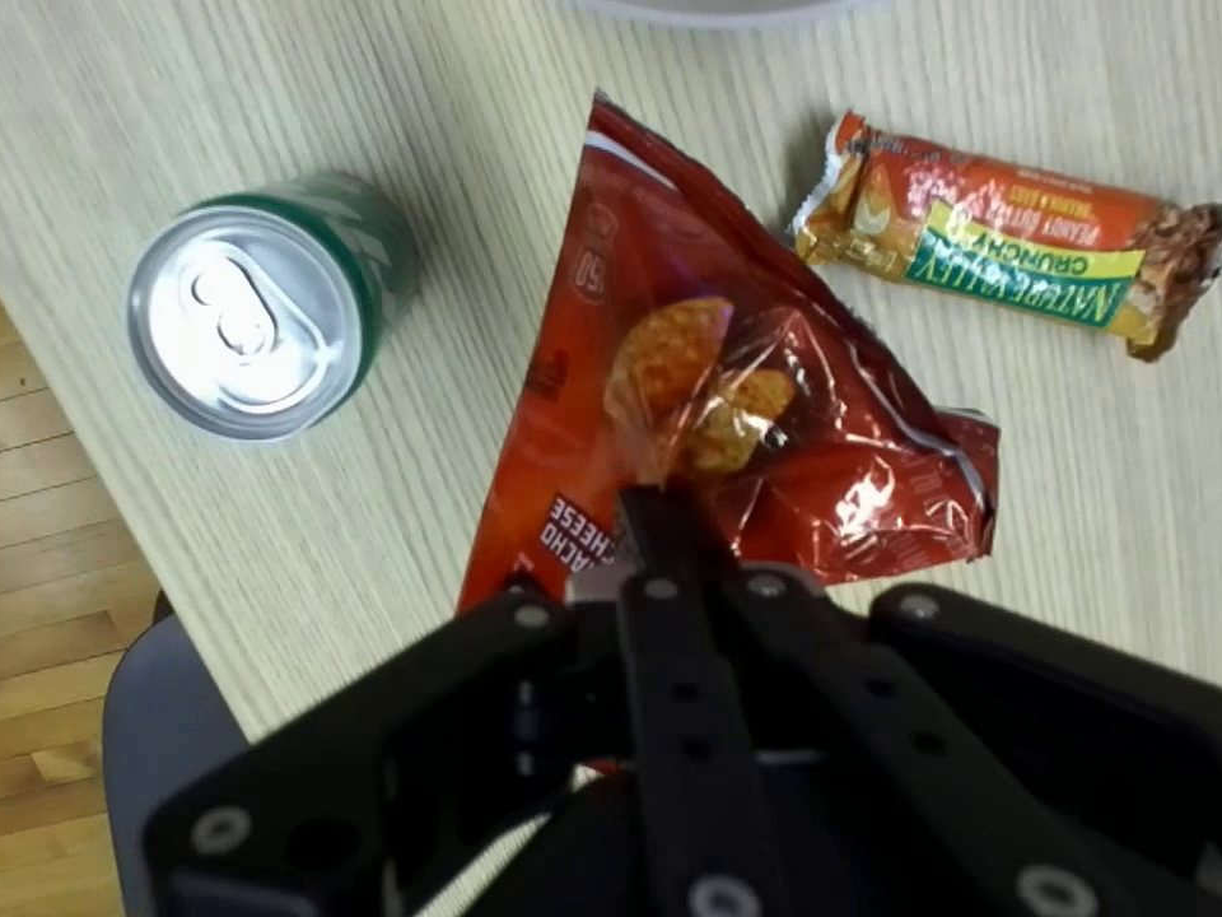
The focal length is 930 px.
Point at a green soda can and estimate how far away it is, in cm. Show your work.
Position in the image: (271, 288)
Edges: (189, 212), (359, 382)
Size in the image = sqrt((359 - 189)^2 + (382 - 212)^2) = 240 px
Actual size ≈ 5.2 cm
Depth = focal length * actual size / size in the image = 930 * 5.2 / 240 = 20.1 cm
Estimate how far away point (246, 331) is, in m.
0.21
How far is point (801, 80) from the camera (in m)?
0.29
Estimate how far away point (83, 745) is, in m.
1.25
